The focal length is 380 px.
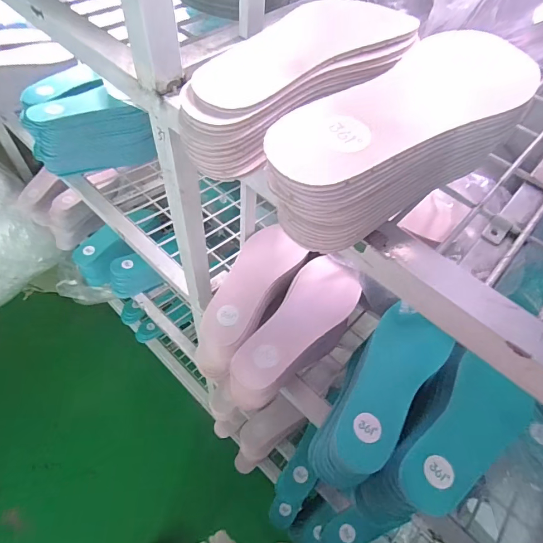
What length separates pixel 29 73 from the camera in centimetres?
78.6

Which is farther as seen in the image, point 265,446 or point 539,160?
point 265,446

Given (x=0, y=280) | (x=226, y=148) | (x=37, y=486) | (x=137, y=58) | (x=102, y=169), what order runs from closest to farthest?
(x=226, y=148) < (x=137, y=58) < (x=102, y=169) < (x=0, y=280) < (x=37, y=486)

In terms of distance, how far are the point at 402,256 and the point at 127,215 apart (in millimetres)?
543

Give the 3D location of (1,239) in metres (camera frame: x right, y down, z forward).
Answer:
(-0.668, -0.079, 0.929)

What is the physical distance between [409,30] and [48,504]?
1789 mm

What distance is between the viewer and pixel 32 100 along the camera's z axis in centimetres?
59.9

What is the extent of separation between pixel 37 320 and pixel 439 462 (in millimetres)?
1619

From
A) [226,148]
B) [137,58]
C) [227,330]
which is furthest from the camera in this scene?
[227,330]

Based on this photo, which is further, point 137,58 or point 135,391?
point 135,391

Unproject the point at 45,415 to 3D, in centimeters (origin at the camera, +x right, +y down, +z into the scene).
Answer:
(-89.4, 56.9, 149.9)

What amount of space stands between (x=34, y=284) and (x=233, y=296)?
4.237 ft

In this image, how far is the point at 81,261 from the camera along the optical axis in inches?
35.15

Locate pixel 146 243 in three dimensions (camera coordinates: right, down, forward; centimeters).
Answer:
(-20.4, -4.6, 61.5)

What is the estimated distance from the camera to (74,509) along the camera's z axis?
4.650 feet

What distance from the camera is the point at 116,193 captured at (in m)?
0.694

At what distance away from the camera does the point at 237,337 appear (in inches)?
17.28

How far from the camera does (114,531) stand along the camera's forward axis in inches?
56.37

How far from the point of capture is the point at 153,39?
0.251 meters

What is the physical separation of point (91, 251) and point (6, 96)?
0.360m

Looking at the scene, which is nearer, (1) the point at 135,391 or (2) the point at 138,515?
(2) the point at 138,515

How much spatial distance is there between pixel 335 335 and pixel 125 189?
1.522 feet

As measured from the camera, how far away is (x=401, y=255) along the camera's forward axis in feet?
0.711
